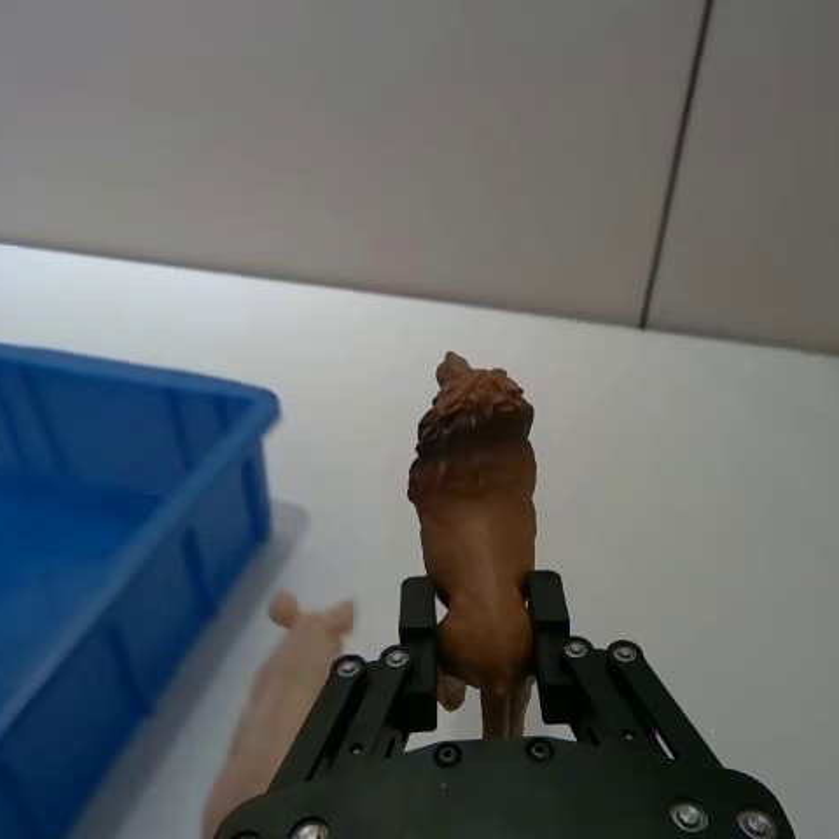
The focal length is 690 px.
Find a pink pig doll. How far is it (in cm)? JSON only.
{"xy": [277, 701], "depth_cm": 20.7}
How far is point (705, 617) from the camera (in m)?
0.303
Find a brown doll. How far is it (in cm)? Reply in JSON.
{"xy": [474, 499], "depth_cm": 16.8}
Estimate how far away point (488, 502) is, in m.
0.168
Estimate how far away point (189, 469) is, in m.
0.333
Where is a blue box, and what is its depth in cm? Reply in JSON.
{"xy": [100, 374], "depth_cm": 31.4}
